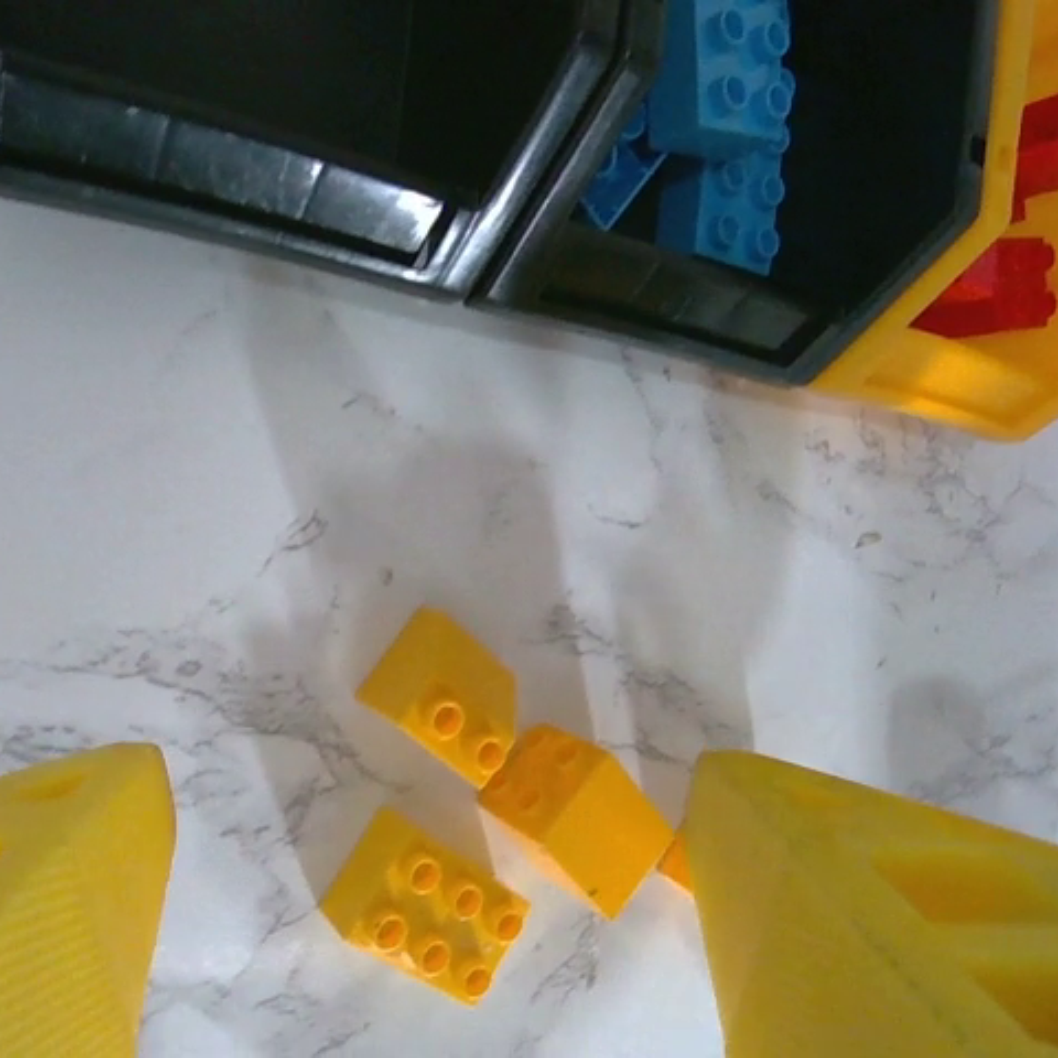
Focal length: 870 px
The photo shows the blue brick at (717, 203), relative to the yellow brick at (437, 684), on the right.
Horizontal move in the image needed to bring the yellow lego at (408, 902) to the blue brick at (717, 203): right.
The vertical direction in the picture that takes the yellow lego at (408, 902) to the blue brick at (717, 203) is up.
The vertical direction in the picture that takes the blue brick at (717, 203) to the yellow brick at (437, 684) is down.
